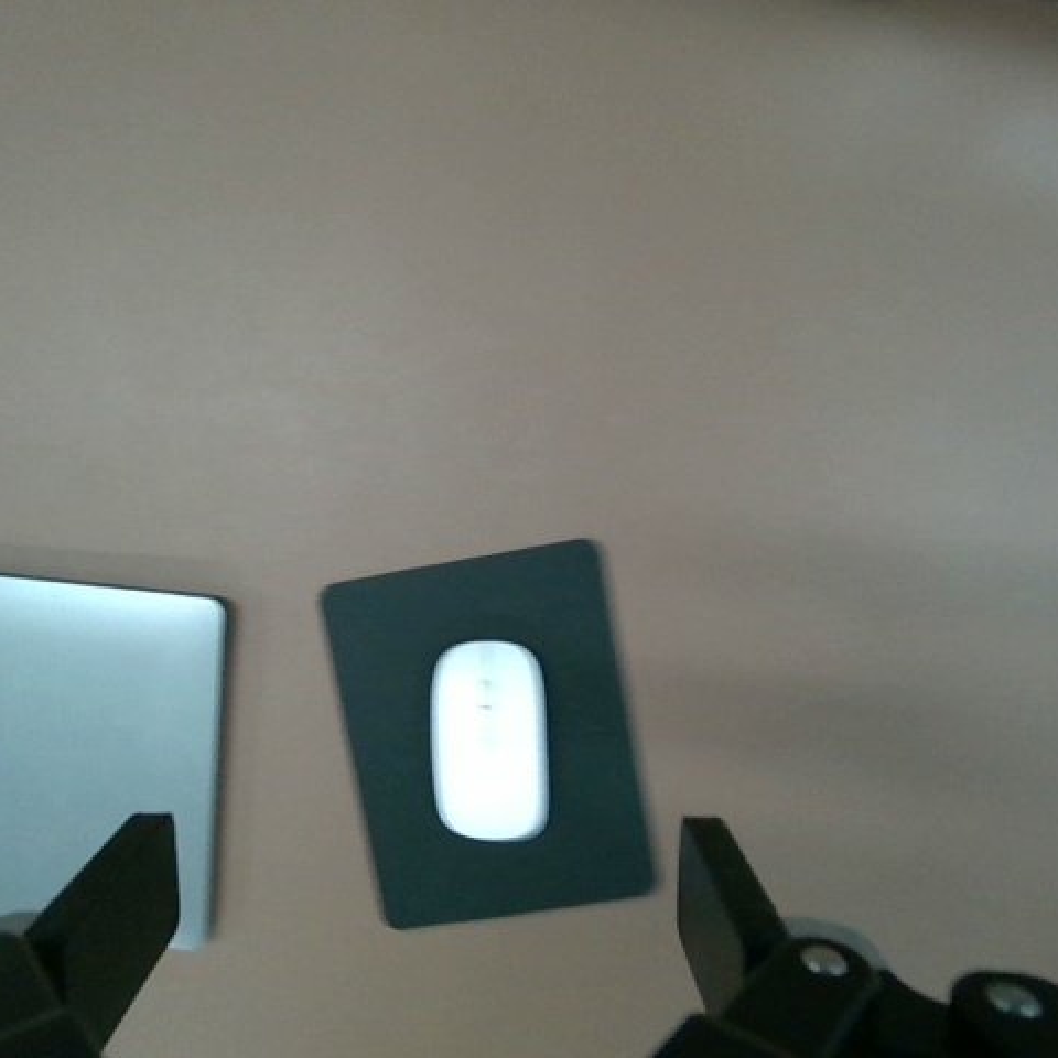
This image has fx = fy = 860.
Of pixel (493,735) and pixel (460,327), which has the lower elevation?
pixel (460,327)

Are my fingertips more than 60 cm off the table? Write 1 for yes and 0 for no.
0

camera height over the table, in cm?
roughly 48.1 cm

